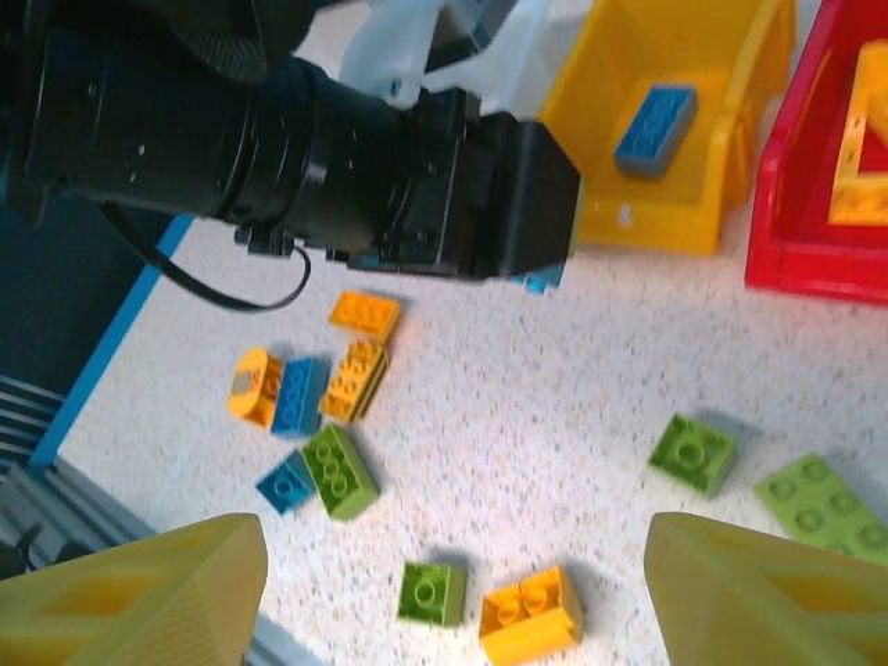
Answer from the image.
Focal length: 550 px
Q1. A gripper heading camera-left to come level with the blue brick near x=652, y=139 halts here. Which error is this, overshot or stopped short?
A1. overshot

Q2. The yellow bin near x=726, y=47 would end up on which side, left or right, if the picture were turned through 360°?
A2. right

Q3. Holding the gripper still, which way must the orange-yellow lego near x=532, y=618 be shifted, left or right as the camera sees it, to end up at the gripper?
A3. left

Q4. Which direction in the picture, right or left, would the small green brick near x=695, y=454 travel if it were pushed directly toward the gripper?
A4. left

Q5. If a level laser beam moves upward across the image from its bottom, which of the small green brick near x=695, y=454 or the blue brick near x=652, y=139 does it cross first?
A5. the small green brick

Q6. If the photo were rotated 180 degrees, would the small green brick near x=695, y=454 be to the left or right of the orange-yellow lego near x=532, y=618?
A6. left

